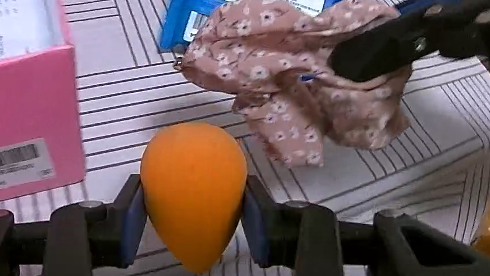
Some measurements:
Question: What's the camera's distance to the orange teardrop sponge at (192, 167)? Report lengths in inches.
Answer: The distance from the camera to the orange teardrop sponge at (192, 167) is 5.5 in.

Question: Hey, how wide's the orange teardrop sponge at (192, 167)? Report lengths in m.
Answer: A gripper closing on the orange teardrop sponge at (192, 167) needs an opening of about 0.033 m.

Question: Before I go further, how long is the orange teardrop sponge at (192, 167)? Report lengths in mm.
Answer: The span of the orange teardrop sponge at (192, 167) along its longest direction is 50 mm.

